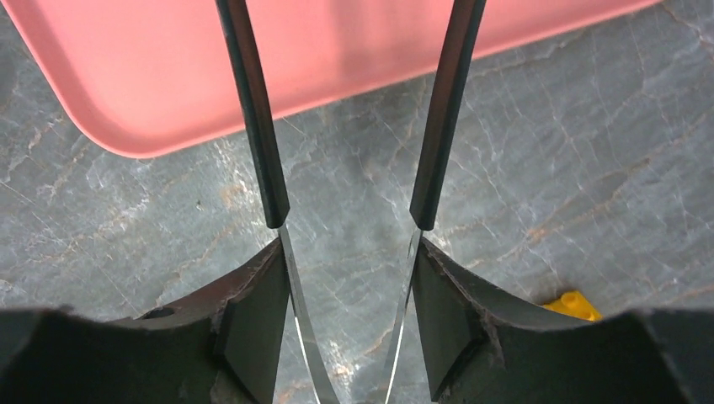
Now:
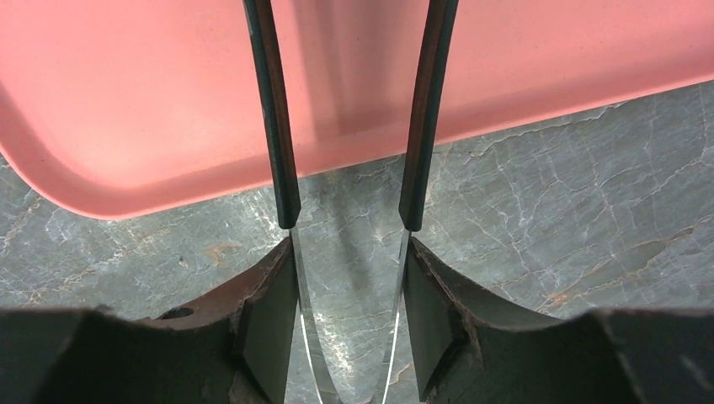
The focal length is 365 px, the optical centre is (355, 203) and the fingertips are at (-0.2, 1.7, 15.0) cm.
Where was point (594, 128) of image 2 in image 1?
[546, 66]
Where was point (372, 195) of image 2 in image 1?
[361, 135]
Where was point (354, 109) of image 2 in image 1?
[357, 50]
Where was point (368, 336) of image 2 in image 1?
[365, 277]
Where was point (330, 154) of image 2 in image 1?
[325, 95]
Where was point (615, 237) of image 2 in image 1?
[579, 169]
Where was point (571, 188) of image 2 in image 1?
[533, 123]
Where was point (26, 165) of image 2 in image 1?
[78, 113]
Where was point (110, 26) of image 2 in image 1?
out of view
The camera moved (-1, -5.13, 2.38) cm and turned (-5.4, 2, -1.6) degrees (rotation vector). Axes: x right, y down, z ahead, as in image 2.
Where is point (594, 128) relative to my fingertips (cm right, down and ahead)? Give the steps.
Same point in image 1: (546, 66)
Lens distortion: small
With the camera's turn undone = (546, 66) rotated by (5.4, -2, 1.6) degrees = (542, 34)
Disparity in y = 34 - 128 = -94 px
Pixels from centre = 34 - 203 = -169 px
Depth = (focal length * move down - pixels from centre * move ahead) / disparity = (365 * (-5.13) - (-169) * 2.38) / (-94) = (-1872.45 - (-402.22)) / (-94) = -1470.23 / (-94) = 15.6 cm
Right of the camera: about 10.4 cm
Down from the camera: about -3.2 cm
Offset = (right, down, depth) - fingertips = (10.4, -3.2, 15.6) - (-0.2, 1.7, 15.0) = (10.6, -4.9, 0.6) cm
Would closing now pinch that exact spot? no
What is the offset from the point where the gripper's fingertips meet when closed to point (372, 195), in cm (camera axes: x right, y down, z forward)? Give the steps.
Same point in image 1: (361, 135)
Lens distortion: small
With the camera's turn undone = (361, 135) rotated by (5.4, -2, 1.6) degrees = (351, 99)
Disparity in y = 99 - 195 = -96 px
Pixels from centre = 99 - 203 = -104 px
Depth = (focal length * move down - pixels from centre * move ahead) / disparity = (365 * (-5.13) - (-104) * 2.38) / (-96) = (-1872.45 - (-247.52)) / (-96) = -1624.93 / (-96) = 16.9 cm
Right of the camera = (x - centre x) * depth / focal length = (372 - 355) * 16.9 / 365 = 0.8 cm
Down from the camera = (y - centre y) * depth / focal length = (195 - 203) * 16.9 / 365 = -0.4 cm
Offset = (right, down, depth) - fingertips = (0.8, -0.4, 16.9) - (-0.2, 1.7, 15.0) = (1.0, -2.1, 1.9) cm
Would closing now pinch that exact spot? no
